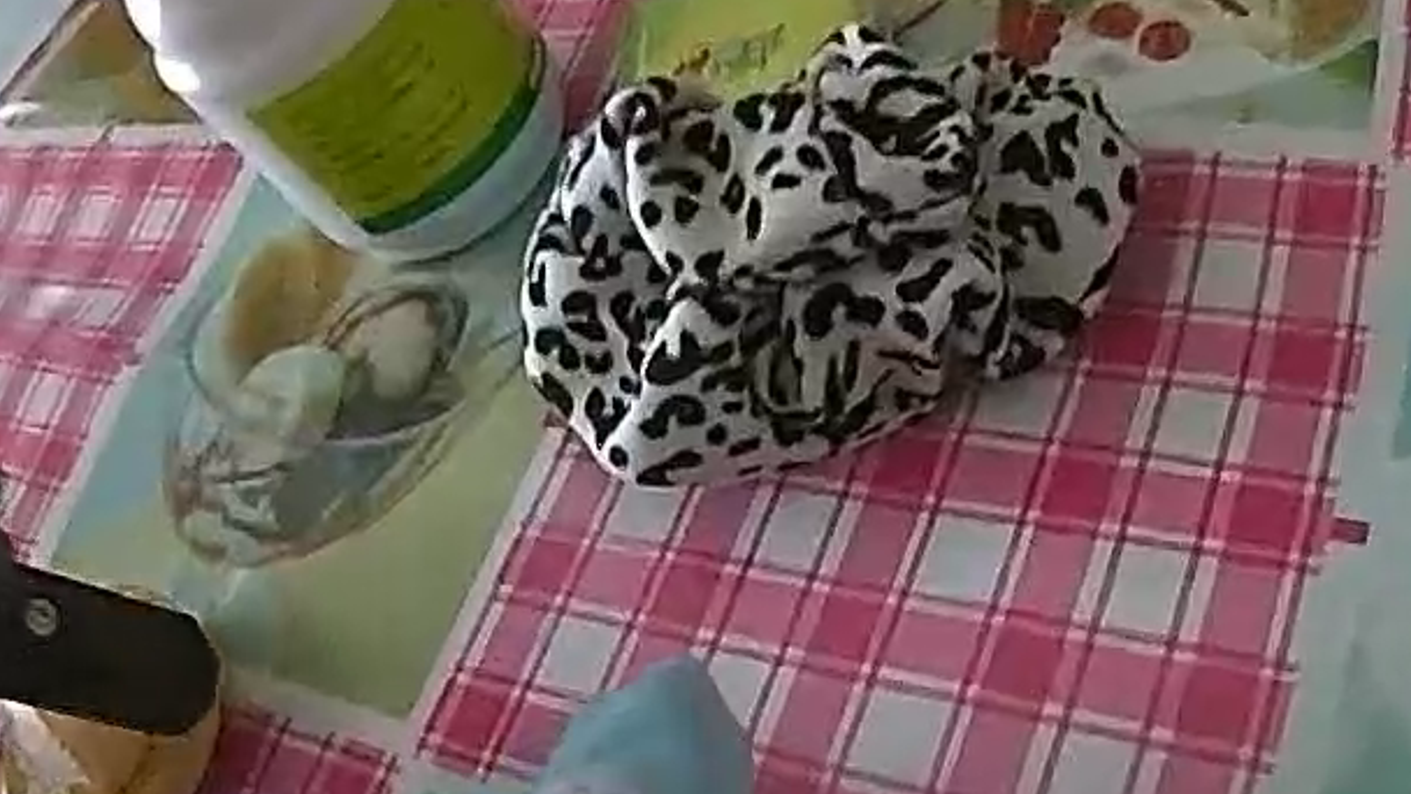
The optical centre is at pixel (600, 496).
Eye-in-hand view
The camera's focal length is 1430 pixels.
1. Camera-frame coordinates of the leopard-print scrunchie (x right, y down, z forward), in centimetres?
[1.9, -3.8, 17.7]
